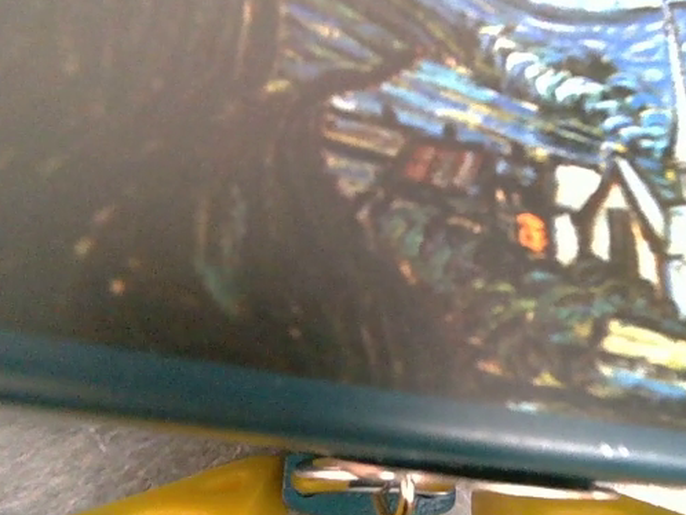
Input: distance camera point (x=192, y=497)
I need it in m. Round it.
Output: That's 0.07 metres.
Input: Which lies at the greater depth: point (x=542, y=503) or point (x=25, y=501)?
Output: I'd go with point (x=25, y=501).
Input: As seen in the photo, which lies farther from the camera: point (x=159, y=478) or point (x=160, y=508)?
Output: Point (x=159, y=478) is further.
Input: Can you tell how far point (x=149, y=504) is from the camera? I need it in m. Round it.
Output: I'd estimate 0.07 metres.
